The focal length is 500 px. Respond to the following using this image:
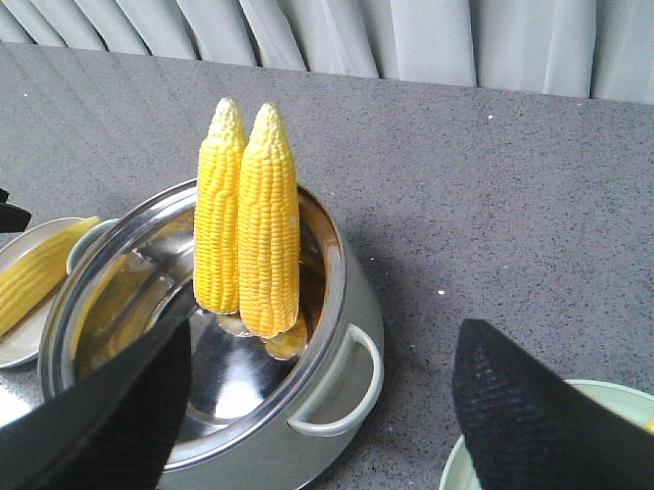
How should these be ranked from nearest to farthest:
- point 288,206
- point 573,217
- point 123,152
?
point 288,206, point 573,217, point 123,152

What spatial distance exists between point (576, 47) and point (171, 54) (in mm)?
642

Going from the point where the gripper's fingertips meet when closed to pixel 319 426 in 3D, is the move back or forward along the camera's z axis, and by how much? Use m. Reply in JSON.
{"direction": "forward", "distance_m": 0.172}

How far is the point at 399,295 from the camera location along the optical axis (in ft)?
1.546

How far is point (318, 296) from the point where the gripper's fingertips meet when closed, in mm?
291

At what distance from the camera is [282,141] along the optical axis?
0.353 m

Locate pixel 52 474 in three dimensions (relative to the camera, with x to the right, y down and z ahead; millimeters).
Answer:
(-32, 29, 61)

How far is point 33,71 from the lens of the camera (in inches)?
39.28

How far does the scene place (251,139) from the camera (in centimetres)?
35.6

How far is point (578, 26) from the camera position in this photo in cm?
49.1

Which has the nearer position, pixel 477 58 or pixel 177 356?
pixel 177 356

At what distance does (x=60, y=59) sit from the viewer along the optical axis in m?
0.994

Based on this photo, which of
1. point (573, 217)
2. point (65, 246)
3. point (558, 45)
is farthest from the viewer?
point (65, 246)

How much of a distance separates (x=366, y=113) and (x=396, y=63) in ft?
0.257

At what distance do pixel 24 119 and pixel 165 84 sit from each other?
0.902ft

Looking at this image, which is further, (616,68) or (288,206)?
(616,68)

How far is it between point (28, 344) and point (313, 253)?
378 mm

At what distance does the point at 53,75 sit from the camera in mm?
962

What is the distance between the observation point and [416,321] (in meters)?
0.451

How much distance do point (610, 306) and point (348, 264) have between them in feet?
0.742

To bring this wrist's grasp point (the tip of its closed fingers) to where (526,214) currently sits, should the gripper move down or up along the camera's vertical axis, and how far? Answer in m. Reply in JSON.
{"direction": "up", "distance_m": 0.044}

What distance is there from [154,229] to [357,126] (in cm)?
30.0

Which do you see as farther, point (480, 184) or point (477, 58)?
point (477, 58)

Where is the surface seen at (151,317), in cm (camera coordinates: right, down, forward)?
(-15.6, 8.0, 45.6)

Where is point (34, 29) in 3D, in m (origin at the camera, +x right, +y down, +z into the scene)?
(-0.589, -0.406, 1.029)

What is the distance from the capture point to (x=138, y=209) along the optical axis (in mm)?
433

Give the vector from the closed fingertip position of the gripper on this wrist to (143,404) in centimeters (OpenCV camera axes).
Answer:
(-3.3, 0.2, -2.9)
